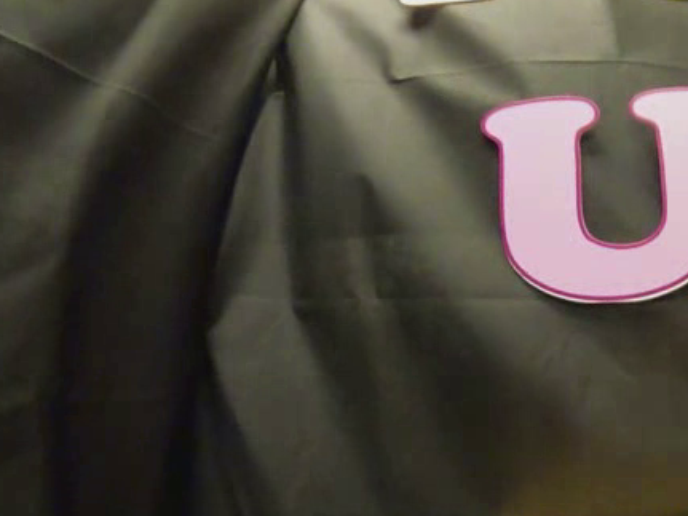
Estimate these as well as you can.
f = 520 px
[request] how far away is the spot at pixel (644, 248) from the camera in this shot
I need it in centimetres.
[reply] roughly 53.7 centimetres
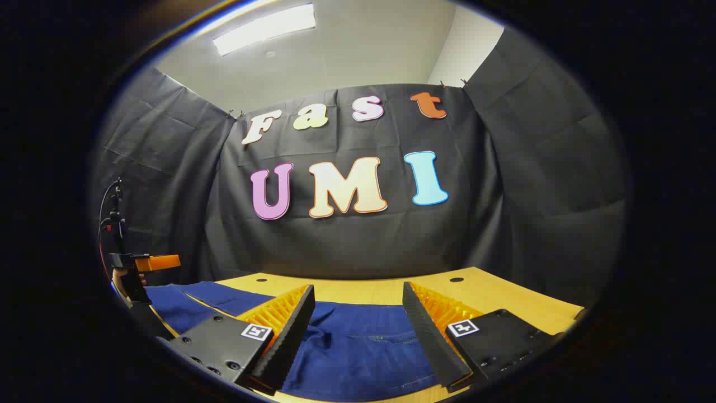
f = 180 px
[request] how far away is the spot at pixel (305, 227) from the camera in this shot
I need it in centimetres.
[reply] roughly 95.4 centimetres
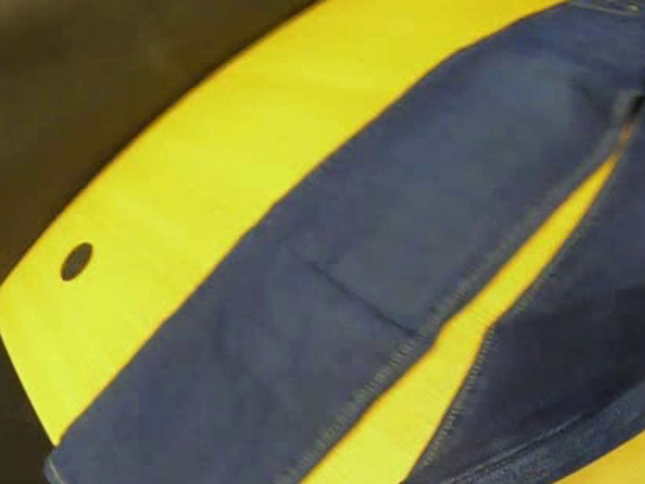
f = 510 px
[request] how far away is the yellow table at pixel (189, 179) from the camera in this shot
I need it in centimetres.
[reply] roughly 50.0 centimetres
